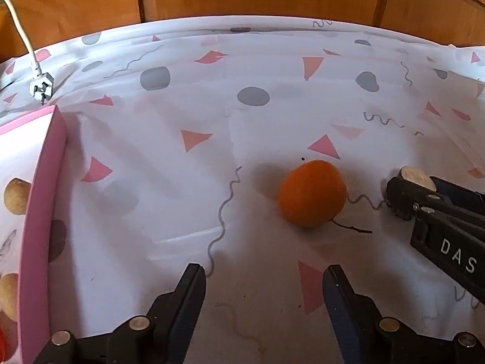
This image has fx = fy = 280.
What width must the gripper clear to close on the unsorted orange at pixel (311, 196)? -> approximately 1.6 inches
